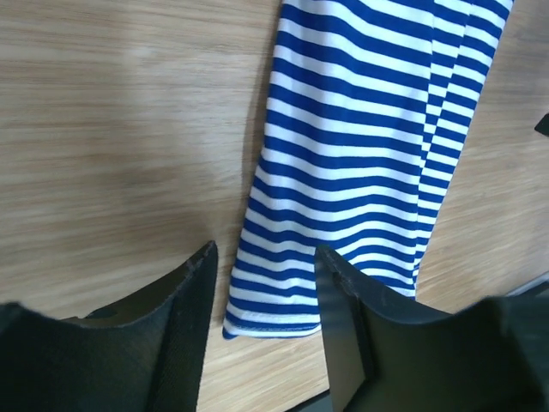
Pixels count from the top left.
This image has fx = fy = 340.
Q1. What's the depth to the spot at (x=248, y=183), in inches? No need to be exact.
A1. About 6in from the camera.

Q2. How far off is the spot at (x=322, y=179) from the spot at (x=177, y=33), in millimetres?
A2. approx 77mm

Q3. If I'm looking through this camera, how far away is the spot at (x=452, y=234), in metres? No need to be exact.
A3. The spot at (x=452, y=234) sits about 0.26m away.

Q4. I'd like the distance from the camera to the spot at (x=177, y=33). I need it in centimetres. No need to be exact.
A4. I'd say 11cm.

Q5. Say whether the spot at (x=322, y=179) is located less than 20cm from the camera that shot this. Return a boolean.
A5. true

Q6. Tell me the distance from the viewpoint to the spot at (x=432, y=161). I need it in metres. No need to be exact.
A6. Estimated at 0.20m.

